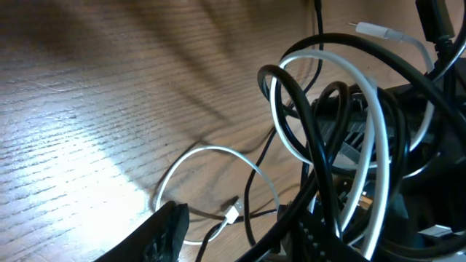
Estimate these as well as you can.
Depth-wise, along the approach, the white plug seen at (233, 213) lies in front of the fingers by 12.8 cm.
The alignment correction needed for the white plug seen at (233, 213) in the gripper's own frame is 0.1 cm left and 12.8 cm down.
